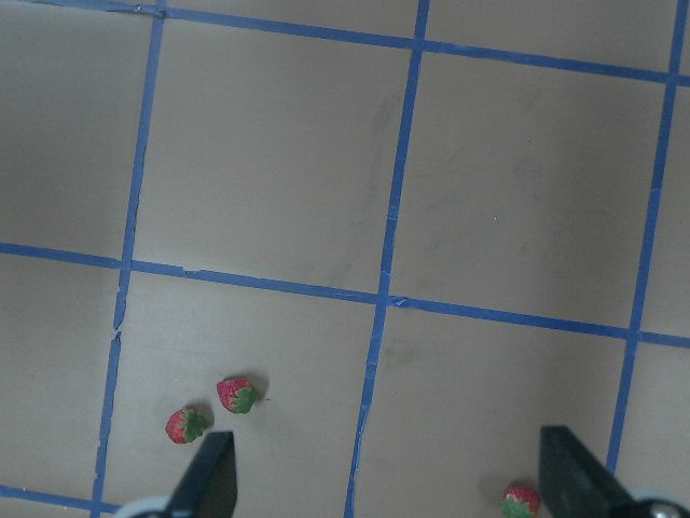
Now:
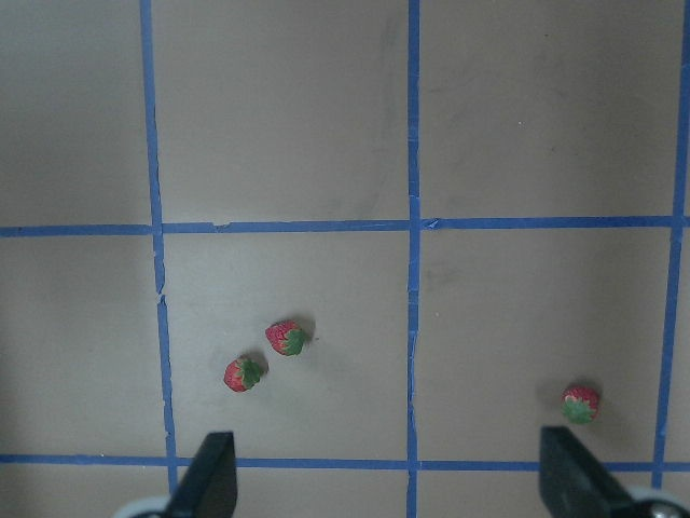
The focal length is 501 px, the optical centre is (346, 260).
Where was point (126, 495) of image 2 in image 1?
out of view
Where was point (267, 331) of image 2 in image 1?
[219, 385]
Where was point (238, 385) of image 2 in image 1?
[179, 437]
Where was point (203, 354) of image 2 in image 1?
[149, 398]
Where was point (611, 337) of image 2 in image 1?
hidden
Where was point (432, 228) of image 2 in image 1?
[399, 306]
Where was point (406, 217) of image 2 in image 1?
[375, 291]
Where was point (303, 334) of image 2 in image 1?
[255, 393]
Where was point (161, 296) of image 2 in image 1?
[117, 332]
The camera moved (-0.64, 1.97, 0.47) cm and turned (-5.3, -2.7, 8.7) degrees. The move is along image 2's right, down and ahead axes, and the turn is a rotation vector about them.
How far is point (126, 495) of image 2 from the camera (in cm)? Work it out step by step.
Same point in image 1: out of view, so can't triangulate
Depth: about 51.8 cm
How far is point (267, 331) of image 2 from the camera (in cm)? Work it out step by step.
Same point in image 1: (219, 385)
Lens distortion: small
Corrected for the turn = (219, 385) rotated by (5.3, 2.7, -8.7) degrees = (262, 351)
Disparity in y = 351 - 331 = 20 px
Pixels from centre = 351 - 260 = 91 px
Depth = (focal length * move down - pixels from centre * move ahead) / disparity = (501 * 1.97 - 91 * 0.47) / 20 = (986.97 - 42.77) / 20 = 944.2 / 20 = 47.2 cm
